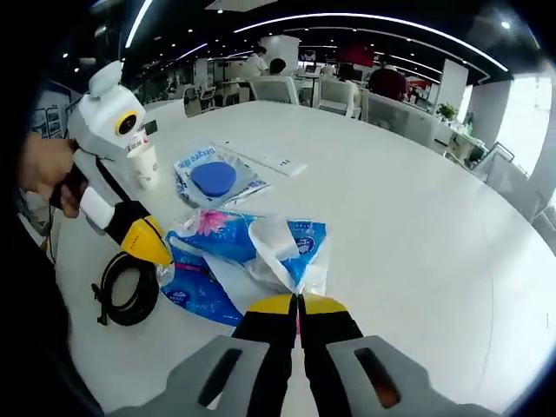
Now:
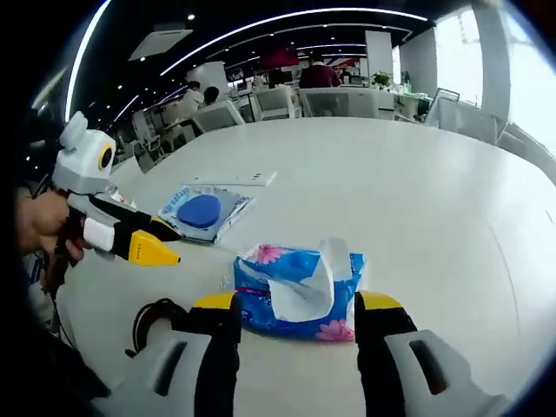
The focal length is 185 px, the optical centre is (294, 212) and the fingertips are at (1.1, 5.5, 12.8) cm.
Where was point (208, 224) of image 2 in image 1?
[215, 195]
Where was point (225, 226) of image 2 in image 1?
[229, 204]
